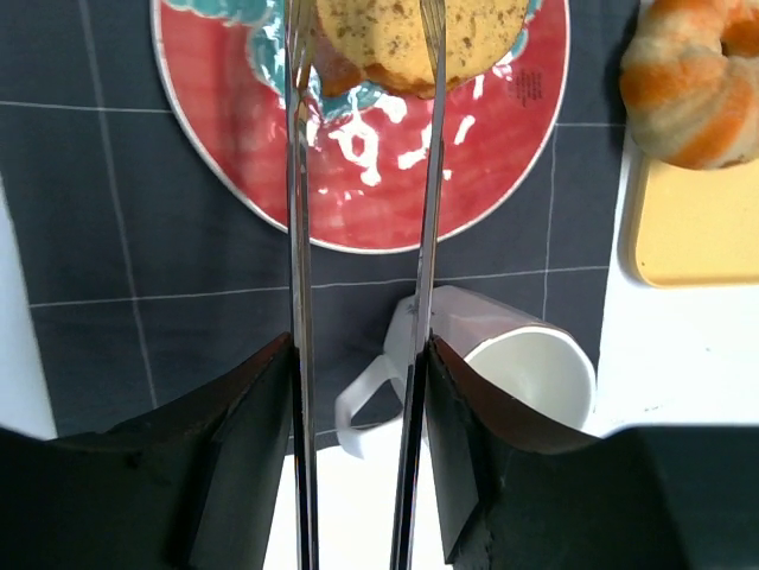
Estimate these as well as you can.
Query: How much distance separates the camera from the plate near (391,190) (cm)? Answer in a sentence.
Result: I'd estimate 26.5 centimetres.
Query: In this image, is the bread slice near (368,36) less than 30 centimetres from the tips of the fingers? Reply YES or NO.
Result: YES
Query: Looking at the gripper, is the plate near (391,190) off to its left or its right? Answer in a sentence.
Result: It's right for the plate near (391,190).
